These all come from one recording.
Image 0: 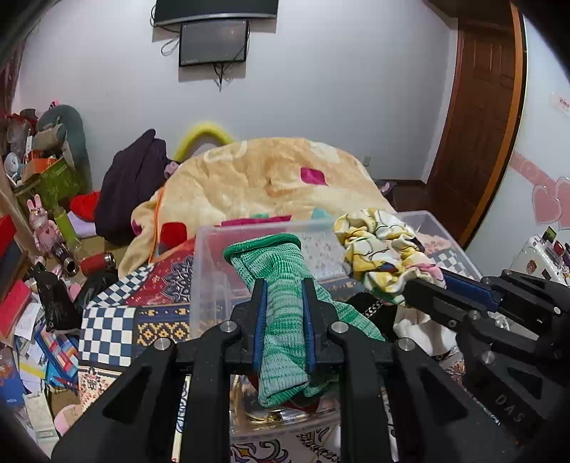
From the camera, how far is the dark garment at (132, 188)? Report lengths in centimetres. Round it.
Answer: 55 cm
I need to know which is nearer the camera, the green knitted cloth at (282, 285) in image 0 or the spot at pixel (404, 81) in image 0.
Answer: The green knitted cloth at (282, 285) in image 0
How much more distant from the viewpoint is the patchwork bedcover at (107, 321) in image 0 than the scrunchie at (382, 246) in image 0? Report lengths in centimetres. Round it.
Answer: 4 cm
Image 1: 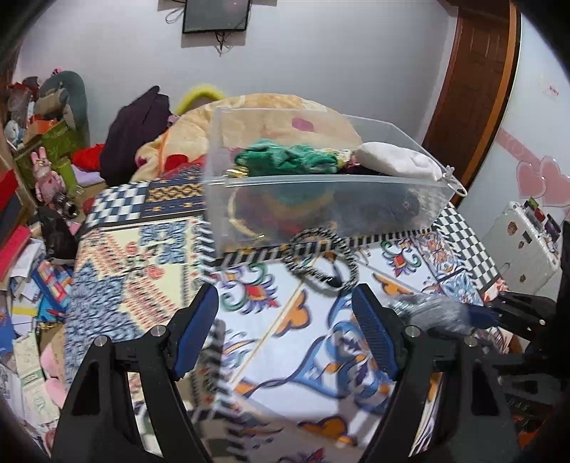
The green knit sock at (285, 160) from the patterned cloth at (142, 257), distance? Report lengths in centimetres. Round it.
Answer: 15 cm
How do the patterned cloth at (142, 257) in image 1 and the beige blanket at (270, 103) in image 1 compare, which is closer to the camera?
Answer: The patterned cloth
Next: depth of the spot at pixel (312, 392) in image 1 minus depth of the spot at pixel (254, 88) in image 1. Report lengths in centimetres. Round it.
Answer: -116 cm
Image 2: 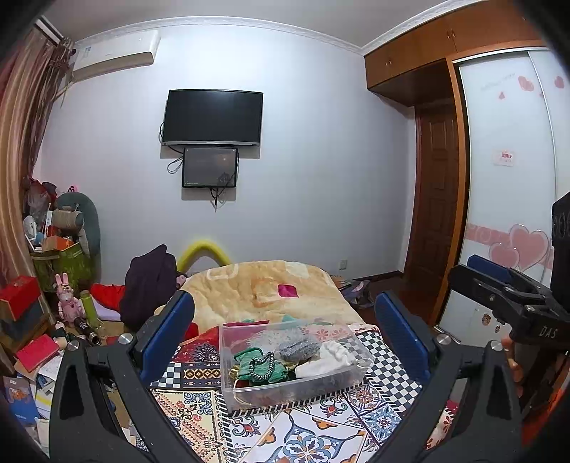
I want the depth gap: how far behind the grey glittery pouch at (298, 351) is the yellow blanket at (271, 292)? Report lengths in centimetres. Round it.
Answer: 55 cm
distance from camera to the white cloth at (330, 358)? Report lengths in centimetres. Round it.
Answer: 32 cm
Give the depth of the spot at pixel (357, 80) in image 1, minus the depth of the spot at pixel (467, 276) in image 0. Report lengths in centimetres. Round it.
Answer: 122 cm
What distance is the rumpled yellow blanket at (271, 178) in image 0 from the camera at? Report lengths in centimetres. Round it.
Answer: 64 cm
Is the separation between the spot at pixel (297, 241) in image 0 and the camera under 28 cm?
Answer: Yes
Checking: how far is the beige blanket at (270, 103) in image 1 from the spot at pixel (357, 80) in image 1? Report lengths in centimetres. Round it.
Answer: 118 cm
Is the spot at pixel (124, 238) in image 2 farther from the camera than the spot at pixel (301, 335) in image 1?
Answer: Yes
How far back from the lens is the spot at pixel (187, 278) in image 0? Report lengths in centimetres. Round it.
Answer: 29 cm
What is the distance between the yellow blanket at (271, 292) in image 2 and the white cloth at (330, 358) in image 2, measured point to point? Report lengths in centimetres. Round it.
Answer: 59 cm
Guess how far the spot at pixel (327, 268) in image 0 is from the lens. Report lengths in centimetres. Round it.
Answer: 24 cm
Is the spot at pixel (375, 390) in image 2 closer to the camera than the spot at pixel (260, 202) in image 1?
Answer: No
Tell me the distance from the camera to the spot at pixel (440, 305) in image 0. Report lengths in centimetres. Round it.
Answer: 9 cm
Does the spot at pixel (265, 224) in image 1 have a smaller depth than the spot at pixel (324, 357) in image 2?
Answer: Yes
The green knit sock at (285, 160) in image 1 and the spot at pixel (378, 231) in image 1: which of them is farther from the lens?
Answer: The spot at pixel (378, 231) in image 1
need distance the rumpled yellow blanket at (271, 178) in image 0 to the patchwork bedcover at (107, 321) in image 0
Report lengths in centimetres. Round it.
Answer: 56 cm
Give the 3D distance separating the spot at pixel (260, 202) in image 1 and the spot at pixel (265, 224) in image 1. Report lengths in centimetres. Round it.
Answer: 2 cm
